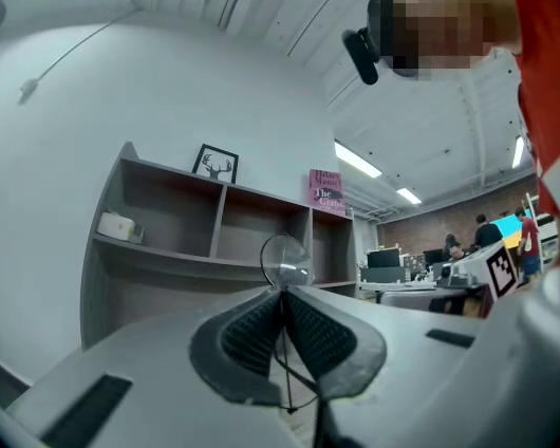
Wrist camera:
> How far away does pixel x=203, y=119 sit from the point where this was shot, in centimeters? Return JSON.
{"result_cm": 55.6}
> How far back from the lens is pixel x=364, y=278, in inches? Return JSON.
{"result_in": 101.0}
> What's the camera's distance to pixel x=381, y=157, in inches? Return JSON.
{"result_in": 95.7}
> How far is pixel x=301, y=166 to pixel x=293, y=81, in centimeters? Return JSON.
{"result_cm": 83.1}
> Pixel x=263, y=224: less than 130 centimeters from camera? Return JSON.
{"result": true}
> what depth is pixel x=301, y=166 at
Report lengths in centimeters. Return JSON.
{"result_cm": 78.0}
